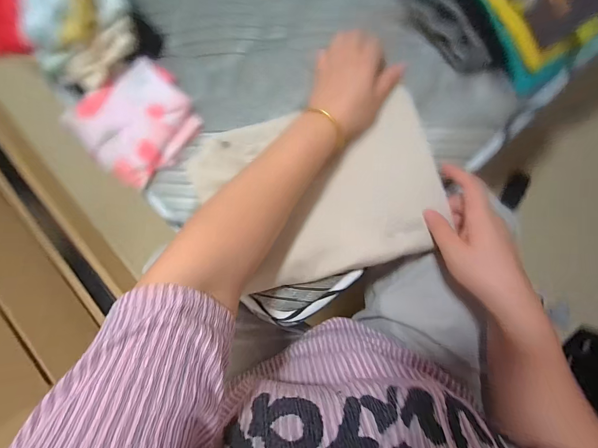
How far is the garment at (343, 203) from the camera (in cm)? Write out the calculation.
Endpoints: (200, 201), (428, 141)
Physical size: about 31.2 cm
Size in the image = sqrt((428 - 200)^2 + (201 - 141)^2) = 236 px
Focal length: about 290 px
Depth = focal length * physical size / size in the image = 290 * 31.2 / 236 = 38.3 cm
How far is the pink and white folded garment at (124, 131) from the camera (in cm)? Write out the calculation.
Endpoints: (94, 158), (179, 87)
Physical size: about 16.1 cm
Size in the image = sqrt((179 - 94)^2 + (158 - 87)^2) = 111 px
Depth = focal length * physical size / size in the image = 290 * 16.1 / 111 = 42.1 cm
